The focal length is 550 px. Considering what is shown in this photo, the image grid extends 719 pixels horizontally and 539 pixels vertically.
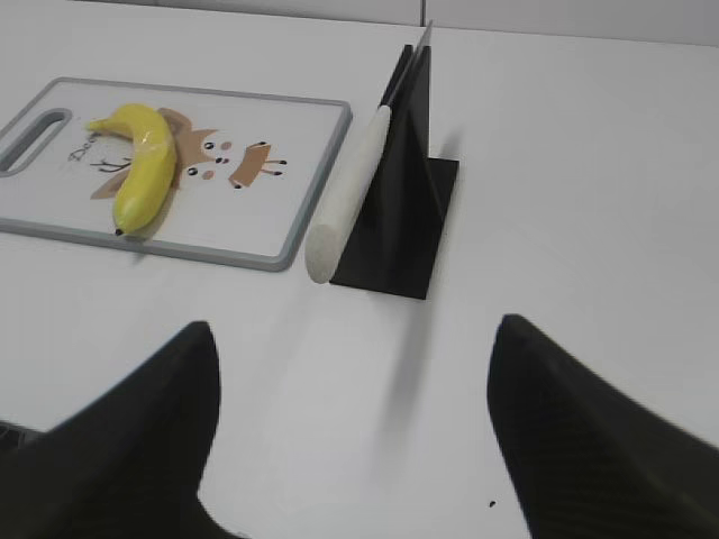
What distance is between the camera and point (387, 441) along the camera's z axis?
1.142ft

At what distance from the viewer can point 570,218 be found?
1.478 ft

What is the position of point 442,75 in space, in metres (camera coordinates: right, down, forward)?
(0.086, -0.185, 0.592)

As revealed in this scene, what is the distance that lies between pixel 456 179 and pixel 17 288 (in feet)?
1.244

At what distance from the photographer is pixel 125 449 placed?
75 mm

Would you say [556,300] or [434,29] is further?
[434,29]

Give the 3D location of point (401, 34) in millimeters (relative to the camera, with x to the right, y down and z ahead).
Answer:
(47, -252, 649)

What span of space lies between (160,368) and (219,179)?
433 mm

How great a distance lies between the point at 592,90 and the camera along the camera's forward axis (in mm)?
553

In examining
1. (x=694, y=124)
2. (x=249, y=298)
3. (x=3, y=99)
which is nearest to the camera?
(x=249, y=298)

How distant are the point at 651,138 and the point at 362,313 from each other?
12.37 inches

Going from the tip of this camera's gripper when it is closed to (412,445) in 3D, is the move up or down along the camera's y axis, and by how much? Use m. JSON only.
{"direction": "down", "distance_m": 0.097}

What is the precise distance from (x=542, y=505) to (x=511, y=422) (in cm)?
1.6

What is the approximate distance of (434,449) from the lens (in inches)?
13.48

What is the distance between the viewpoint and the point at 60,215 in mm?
497

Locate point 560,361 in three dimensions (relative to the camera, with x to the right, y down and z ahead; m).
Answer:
(0.035, 0.020, 0.096)

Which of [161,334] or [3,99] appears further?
[3,99]

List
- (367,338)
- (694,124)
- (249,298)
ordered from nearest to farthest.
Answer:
1. (367,338)
2. (249,298)
3. (694,124)

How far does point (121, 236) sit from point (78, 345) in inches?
3.96

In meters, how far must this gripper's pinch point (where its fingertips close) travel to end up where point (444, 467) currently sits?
0.245

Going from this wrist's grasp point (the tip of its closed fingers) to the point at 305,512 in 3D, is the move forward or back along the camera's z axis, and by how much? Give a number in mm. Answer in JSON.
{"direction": "forward", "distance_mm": 205}

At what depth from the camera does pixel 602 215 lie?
0.450 metres

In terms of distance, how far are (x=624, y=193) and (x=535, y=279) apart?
0.121 meters

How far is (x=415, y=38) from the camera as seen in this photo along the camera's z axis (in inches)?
25.23

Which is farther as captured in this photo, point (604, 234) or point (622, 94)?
point (622, 94)

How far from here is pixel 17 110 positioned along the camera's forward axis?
61.6cm

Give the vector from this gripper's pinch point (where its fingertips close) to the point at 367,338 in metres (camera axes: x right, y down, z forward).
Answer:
(0.006, 0.039, 0.275)
